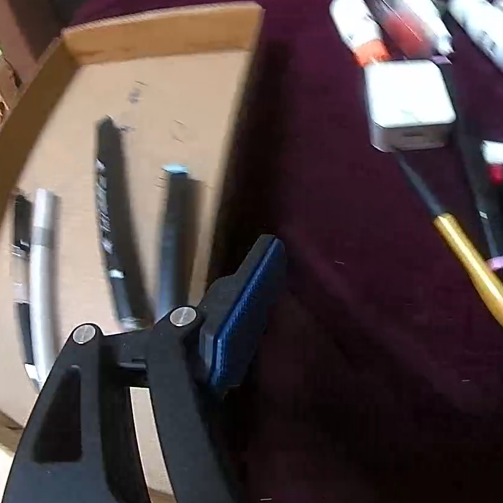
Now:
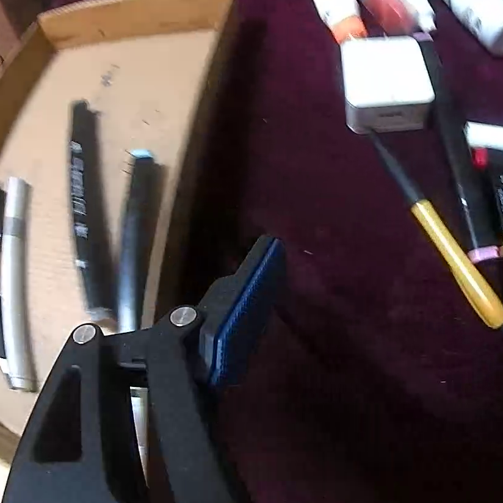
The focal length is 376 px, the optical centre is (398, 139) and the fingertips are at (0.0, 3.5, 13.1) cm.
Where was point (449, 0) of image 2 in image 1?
[464, 24]
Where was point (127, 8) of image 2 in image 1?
[154, 27]
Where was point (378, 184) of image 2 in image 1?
[402, 200]
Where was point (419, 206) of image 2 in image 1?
[441, 219]
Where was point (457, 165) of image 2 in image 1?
[476, 181]
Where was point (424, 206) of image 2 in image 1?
[446, 219]
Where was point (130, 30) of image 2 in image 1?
[157, 49]
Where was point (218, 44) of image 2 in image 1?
[249, 65]
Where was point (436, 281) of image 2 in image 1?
[457, 288]
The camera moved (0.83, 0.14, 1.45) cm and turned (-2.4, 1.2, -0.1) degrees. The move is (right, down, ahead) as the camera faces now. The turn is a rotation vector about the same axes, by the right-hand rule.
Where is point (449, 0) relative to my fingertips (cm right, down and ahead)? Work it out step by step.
In image 1: (464, 24)
Lens distortion: small
With the camera's turn undone = (464, 24) rotated by (2.4, -1.2, 0.1) degrees = (457, 7)
Shift in x = 457 - 449 = 8 px, too small to triangulate
Depth by eye ≈ 26.2 cm
Right of the camera ≈ 3.8 cm
Down from the camera ≈ -10.3 cm
From the fingertips = (right, down, depth) - fingertips = (3.8, -10.3, 26.2) - (0.0, 3.5, 13.1) = (3.8, -13.8, 13.1) cm
Between the fingers? no
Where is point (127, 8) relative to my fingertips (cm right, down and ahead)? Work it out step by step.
In image 1: (154, 27)
Lens distortion: too large to triangulate
Depth by eye ≈ 21.8 cm
Right of the camera ≈ -20.6 cm
Down from the camera ≈ -10.0 cm
From the fingertips = (right, down, depth) - fingertips = (-20.6, -10.0, 21.8) - (0.0, 3.5, 13.1) = (-20.6, -13.5, 8.7) cm
Between the fingers? no
